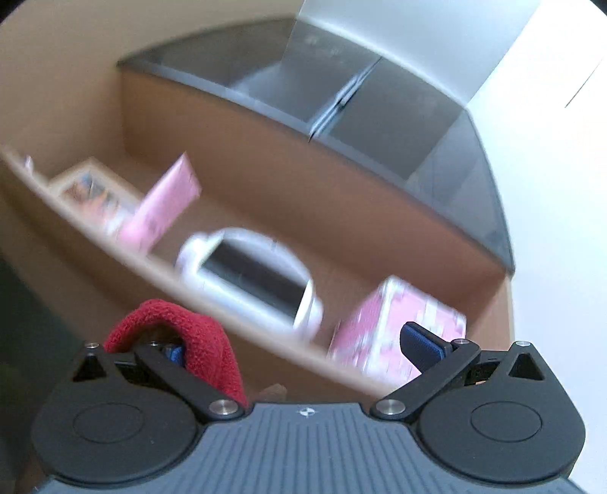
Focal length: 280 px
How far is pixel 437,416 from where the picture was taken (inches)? Looks like 2.1 in.
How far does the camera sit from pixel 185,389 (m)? Roughly 0.064 m.
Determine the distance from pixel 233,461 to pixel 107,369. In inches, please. I get 1.9 in.
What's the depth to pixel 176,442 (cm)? Looks like 4.7 cm.
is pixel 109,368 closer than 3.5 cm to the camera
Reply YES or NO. NO
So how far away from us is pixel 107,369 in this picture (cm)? Maybe 6.5 cm.
